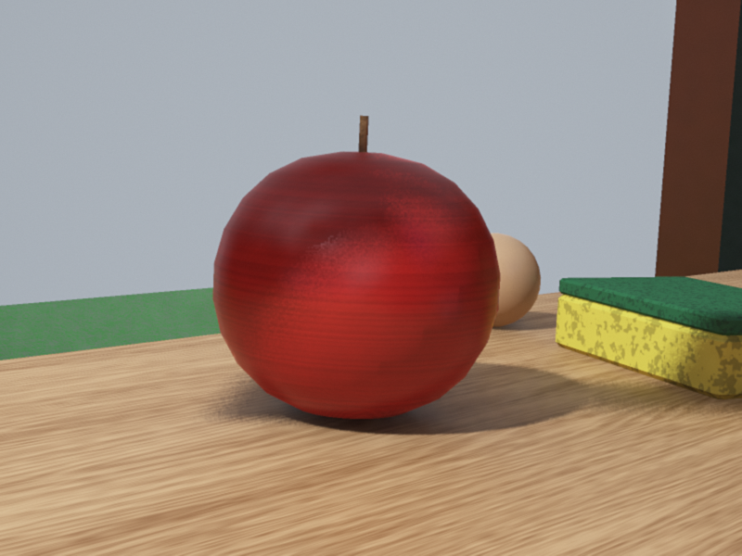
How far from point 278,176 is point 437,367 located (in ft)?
0.219

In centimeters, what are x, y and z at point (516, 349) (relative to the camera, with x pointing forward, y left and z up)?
(45.6, -5.6, -2.8)

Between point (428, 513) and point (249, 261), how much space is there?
89 millimetres

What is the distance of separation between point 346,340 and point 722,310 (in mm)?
153

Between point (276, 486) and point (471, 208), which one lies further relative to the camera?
point (471, 208)

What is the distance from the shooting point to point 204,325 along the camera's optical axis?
15.917 feet

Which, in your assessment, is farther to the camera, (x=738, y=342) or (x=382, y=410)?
(x=738, y=342)

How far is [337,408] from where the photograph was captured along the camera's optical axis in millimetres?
317

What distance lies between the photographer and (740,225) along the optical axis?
2.259 m

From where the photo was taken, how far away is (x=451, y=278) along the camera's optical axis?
307 mm

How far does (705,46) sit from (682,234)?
2.728 feet

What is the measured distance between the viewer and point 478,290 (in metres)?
0.315

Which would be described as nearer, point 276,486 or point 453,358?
point 276,486

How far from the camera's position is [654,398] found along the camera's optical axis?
1.253ft

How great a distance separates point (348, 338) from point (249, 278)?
0.102ft

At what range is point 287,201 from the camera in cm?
31.0

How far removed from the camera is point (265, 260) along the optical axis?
1.004 feet

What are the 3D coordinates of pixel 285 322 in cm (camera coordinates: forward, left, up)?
(30.4, 2.2, -1.1)

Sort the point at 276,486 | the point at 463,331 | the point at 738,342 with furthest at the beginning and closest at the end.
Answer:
1. the point at 738,342
2. the point at 463,331
3. the point at 276,486

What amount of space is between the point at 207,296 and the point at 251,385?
5.322 m

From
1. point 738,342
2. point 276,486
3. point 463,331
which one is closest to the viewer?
point 276,486

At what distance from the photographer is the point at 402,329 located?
0.302 m

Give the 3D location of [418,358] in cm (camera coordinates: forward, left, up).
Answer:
(30.7, -1.2, -2.1)
